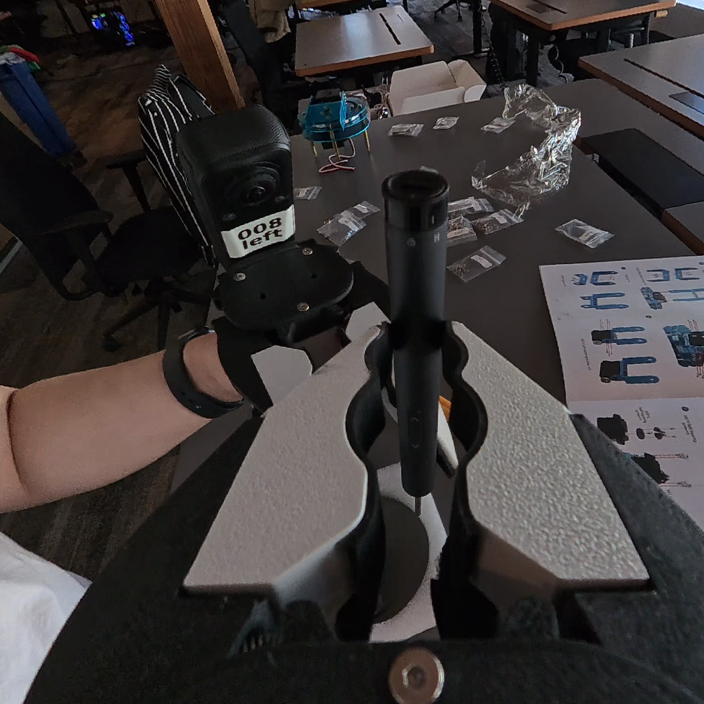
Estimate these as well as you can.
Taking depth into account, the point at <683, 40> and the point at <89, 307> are 3.423 m apart.
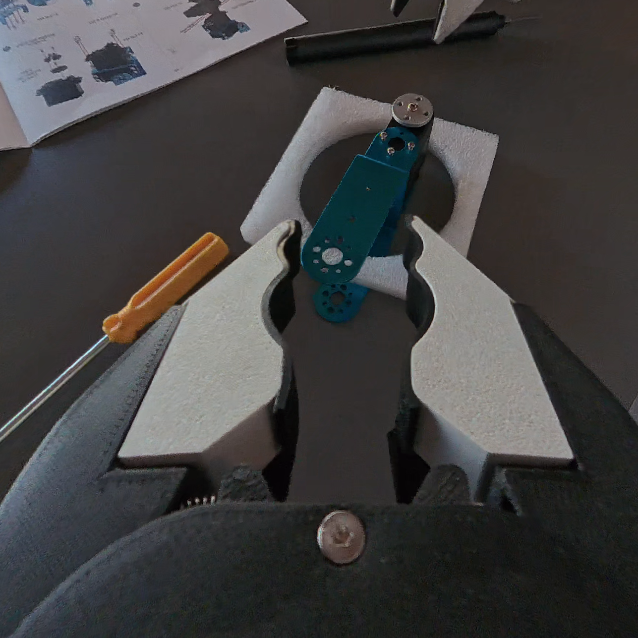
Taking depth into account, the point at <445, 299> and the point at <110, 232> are 0.209 m apart.
